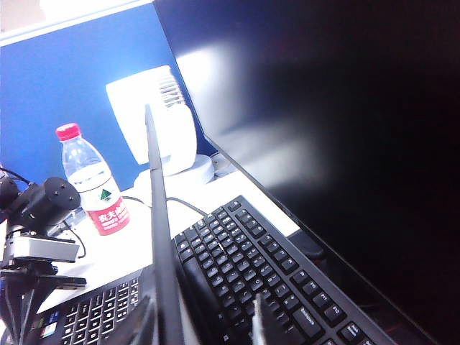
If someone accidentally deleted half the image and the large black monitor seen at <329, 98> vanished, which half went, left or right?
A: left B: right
B
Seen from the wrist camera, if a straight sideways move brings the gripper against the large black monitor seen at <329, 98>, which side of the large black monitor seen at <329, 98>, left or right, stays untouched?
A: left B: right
B
